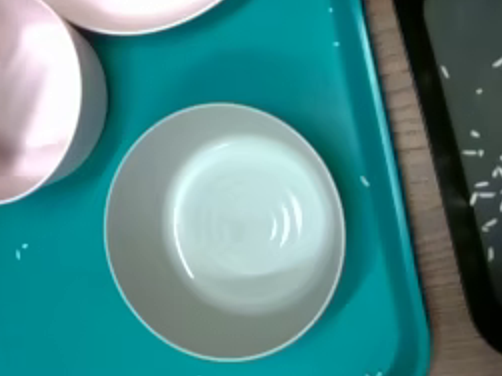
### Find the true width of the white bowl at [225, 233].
11.7 centimetres

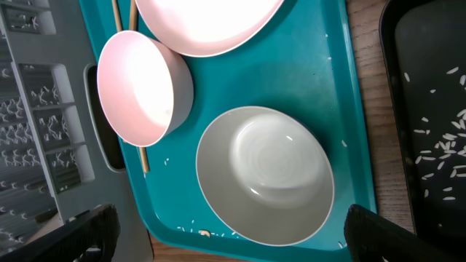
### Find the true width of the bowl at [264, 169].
11.8 centimetres

